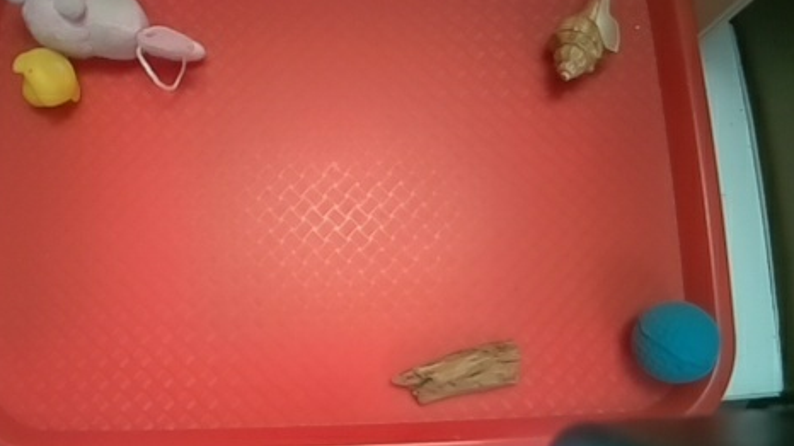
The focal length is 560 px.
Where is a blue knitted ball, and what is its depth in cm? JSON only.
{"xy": [675, 339], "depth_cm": 31.3}
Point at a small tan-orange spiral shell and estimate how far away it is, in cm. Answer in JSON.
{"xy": [586, 33], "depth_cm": 33.0}
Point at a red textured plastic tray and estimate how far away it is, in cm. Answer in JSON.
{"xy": [333, 230], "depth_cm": 34.0}
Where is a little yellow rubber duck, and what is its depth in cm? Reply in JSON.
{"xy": [46, 75], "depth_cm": 32.8}
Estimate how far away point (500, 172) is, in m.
0.342
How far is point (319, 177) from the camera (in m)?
0.343
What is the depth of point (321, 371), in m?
0.333
